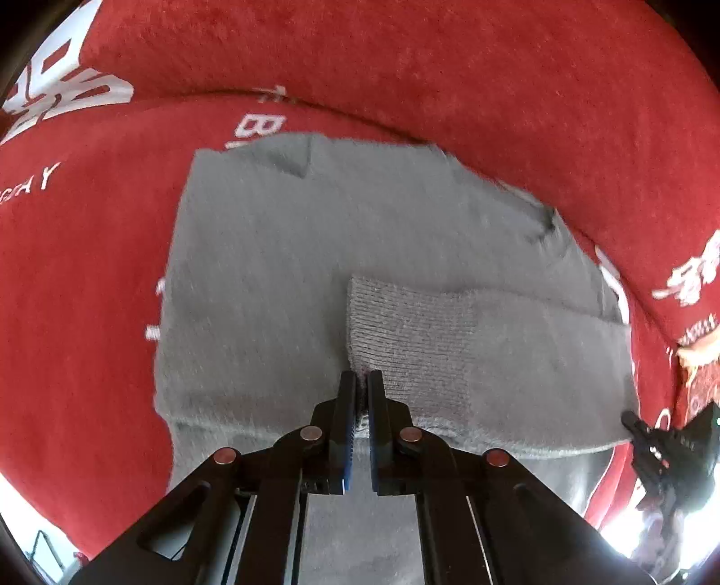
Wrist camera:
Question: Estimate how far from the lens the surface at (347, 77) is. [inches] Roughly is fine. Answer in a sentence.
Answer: The surface at (347, 77) has a depth from the camera of 6 inches.

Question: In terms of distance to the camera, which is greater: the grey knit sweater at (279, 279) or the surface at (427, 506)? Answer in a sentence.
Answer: Comparing the surface at (427, 506) and the grey knit sweater at (279, 279), the more distant object is the grey knit sweater at (279, 279).

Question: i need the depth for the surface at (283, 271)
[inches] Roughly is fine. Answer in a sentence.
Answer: Looking through the camera, the surface at (283, 271) is about 6 inches away.

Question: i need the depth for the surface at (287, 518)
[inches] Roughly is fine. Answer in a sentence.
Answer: Looking through the camera, the surface at (287, 518) is about 2 inches away.

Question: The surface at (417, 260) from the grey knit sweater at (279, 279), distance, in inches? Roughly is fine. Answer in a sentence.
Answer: The surface at (417, 260) and the grey knit sweater at (279, 279) sit about 4 inches from each other.

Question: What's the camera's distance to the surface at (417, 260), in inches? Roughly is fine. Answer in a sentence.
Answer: The distance between the lens and the surface at (417, 260) is 7 inches.

